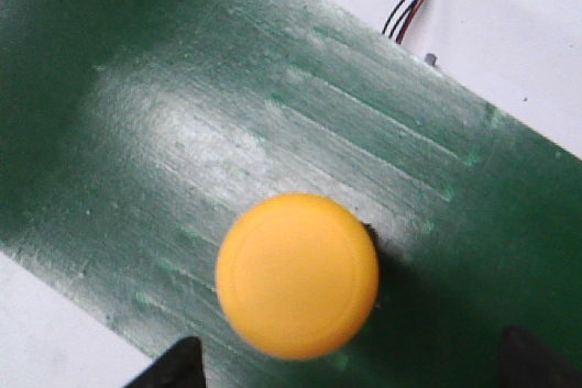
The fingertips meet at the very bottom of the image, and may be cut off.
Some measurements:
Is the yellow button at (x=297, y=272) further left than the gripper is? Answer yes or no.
Yes.
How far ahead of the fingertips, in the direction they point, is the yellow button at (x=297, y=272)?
Approximately 12 mm.
